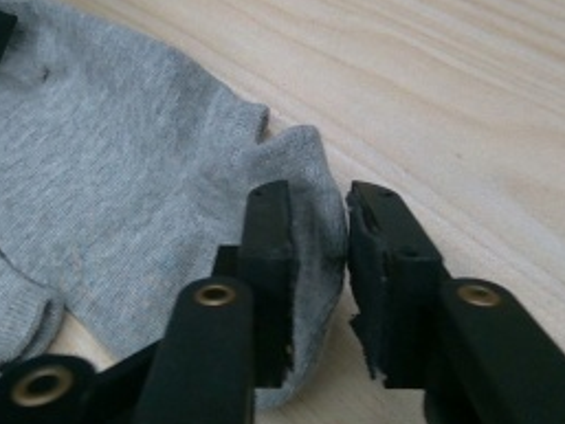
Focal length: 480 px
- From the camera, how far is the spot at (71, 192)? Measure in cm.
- 13 cm.
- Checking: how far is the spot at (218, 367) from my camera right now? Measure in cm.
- Roughly 6 cm from the viewpoint.
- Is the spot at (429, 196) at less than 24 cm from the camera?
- yes
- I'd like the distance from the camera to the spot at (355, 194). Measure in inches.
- About 4 in.
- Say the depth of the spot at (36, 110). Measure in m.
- Depth: 0.15 m.
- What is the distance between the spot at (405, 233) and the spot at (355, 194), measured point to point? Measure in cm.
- 2 cm
